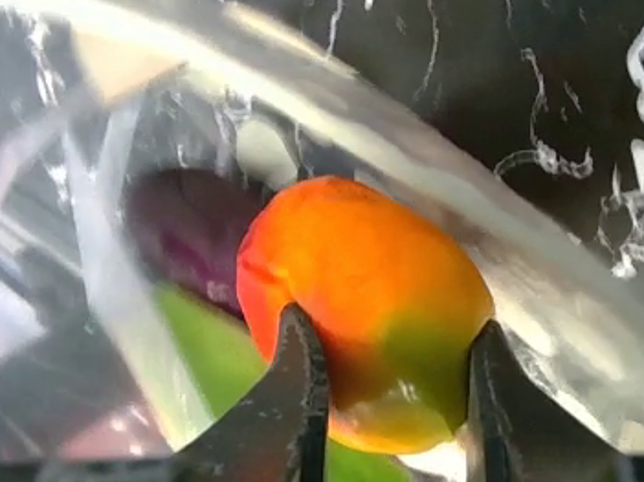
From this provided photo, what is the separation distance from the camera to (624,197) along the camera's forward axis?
17.0cm

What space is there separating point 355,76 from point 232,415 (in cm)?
14.4

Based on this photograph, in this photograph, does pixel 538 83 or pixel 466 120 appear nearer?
pixel 538 83

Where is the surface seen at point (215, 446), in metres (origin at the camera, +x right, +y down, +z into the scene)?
(-0.012, 0.024, 0.085)

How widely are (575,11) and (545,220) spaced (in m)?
0.057

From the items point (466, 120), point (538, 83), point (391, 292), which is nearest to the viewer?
point (391, 292)

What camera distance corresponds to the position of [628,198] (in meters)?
0.169

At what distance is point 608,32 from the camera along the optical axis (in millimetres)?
154

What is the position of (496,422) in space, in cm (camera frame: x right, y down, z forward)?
(2.2, 2.3, 9.0)

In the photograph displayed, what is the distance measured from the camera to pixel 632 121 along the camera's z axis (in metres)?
0.160

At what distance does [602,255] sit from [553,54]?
5.5 cm

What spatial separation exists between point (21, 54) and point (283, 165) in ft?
0.660

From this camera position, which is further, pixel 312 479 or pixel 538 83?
pixel 538 83

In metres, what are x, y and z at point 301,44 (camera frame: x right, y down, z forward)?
(-0.006, -0.062, 0.228)

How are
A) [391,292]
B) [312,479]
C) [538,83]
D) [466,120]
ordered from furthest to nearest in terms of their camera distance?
1. [466,120]
2. [538,83]
3. [391,292]
4. [312,479]

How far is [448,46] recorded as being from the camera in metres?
0.188

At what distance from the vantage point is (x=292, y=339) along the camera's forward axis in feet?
0.412

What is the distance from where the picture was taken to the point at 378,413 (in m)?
0.128

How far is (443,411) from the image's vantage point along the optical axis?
0.129 meters

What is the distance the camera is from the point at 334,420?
9.8 cm

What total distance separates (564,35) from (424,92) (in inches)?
1.89

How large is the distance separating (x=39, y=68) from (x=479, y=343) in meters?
0.314
